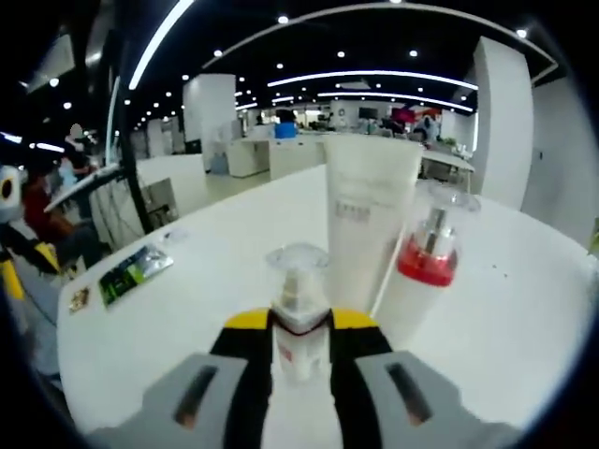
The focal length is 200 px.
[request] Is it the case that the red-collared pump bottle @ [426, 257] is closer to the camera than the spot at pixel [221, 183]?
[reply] yes
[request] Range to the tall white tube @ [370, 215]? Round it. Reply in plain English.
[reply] About 0.1 m.
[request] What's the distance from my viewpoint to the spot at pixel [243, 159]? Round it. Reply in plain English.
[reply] It's 3.5 m away.
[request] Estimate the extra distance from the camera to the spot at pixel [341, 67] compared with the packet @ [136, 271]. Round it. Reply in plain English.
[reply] About 3.4 m further away.
